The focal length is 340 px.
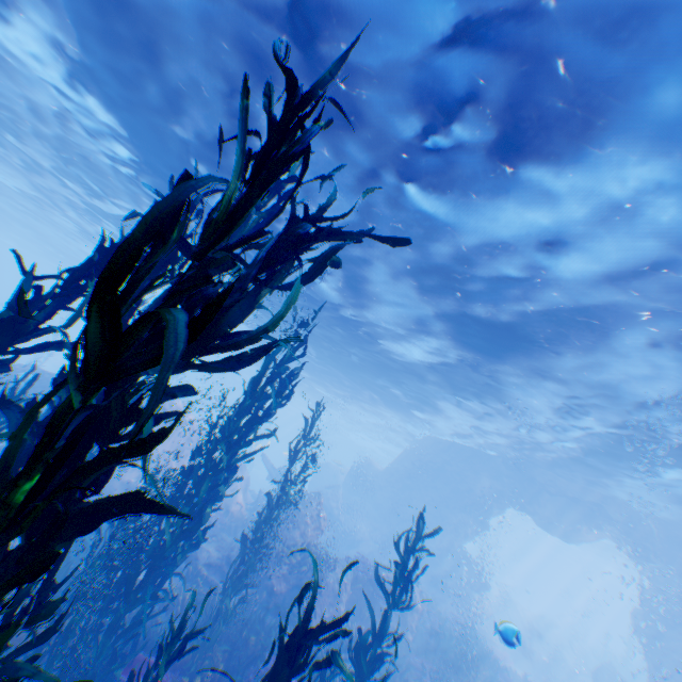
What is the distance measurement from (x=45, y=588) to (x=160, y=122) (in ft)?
41.0

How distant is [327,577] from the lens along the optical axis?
13570mm

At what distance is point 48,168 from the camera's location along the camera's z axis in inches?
740

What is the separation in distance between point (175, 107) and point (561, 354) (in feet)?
47.0

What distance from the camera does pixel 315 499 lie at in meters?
16.1

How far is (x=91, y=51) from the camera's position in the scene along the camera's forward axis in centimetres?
954

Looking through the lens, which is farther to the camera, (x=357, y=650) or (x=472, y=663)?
(x=472, y=663)

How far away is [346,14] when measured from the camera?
19.4 ft

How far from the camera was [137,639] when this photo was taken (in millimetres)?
6988

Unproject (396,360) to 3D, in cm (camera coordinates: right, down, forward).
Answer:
(317, 112, 1933)

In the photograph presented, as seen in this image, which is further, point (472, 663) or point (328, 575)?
point (472, 663)

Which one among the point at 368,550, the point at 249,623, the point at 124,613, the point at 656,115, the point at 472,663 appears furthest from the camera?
the point at 368,550

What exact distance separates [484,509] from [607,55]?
2878cm

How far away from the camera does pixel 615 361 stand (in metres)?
10.6

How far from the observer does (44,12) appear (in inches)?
358

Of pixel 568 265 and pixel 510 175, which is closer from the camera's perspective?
pixel 510 175

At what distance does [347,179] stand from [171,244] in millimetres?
8589

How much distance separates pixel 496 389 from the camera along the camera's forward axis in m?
16.4

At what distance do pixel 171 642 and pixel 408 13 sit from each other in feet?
31.7

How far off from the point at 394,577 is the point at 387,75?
31.7ft

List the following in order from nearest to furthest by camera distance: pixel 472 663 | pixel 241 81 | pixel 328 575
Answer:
pixel 241 81, pixel 328 575, pixel 472 663

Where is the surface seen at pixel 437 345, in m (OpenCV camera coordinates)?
(4.33, 0.22, 15.32)

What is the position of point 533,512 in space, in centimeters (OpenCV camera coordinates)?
(1436, 1277, 2545)
